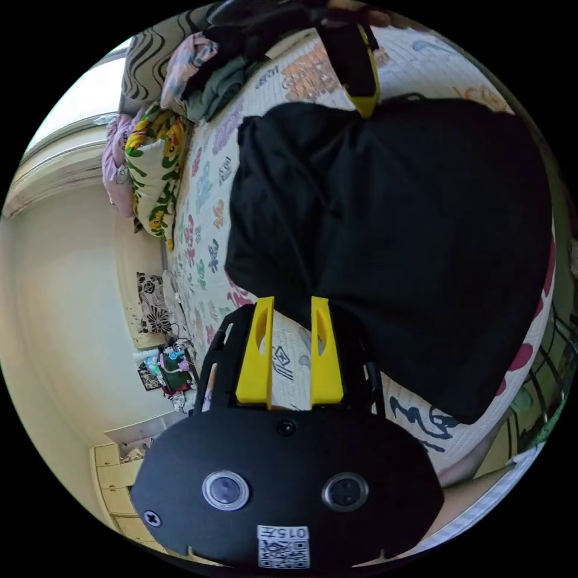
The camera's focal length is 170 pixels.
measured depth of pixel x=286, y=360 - 0.22 meters.
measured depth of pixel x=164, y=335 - 1.46 meters.
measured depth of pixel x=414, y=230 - 0.08 meters.
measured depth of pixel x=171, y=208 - 0.80 meters.
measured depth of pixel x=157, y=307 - 1.30 meters.
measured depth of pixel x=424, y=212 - 0.08 meters.
